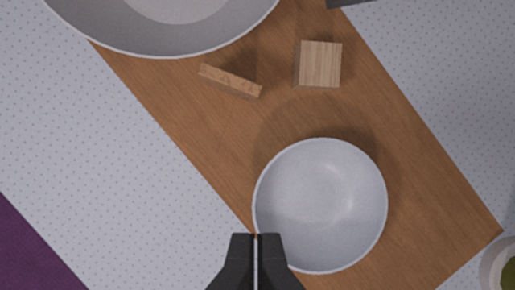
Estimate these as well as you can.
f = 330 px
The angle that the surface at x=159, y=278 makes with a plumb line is 90°.
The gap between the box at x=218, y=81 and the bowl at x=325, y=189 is 0.06 m.
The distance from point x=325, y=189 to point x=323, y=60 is 0.15 m.
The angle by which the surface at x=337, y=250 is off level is 54°.
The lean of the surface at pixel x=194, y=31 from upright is 35°.
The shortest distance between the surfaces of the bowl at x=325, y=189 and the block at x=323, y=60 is 0.05 m.
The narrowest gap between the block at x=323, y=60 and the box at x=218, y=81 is 0.04 m.
